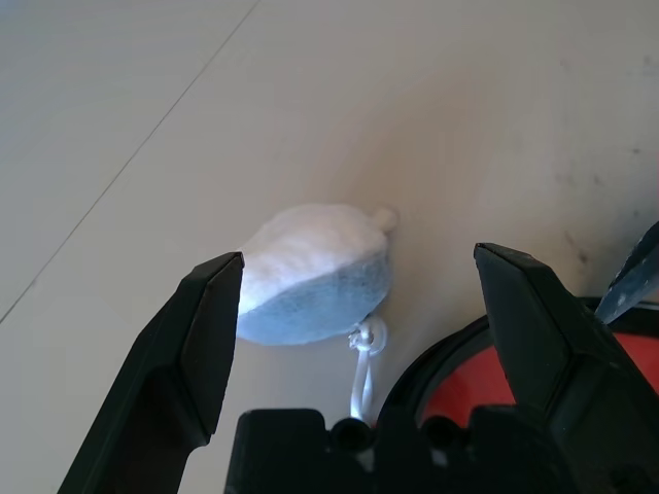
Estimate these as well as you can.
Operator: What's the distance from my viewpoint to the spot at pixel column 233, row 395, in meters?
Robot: ~0.222 meters
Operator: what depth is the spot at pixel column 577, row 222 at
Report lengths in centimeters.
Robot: ~21.7 centimeters
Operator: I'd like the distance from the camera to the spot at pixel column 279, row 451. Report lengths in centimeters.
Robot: ~6.1 centimeters
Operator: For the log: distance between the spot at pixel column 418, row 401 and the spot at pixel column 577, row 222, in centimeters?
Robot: ~13.1 centimeters
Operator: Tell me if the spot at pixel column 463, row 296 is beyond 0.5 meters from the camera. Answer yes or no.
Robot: No
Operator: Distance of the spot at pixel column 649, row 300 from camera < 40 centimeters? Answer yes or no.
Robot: Yes
